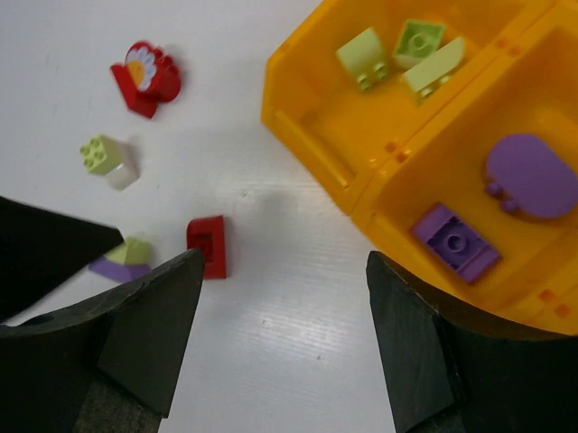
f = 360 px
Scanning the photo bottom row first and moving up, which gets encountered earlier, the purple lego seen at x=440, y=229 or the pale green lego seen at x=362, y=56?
the purple lego
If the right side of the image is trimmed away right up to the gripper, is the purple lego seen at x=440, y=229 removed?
yes
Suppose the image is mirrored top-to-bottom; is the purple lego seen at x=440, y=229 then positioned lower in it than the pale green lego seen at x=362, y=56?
no
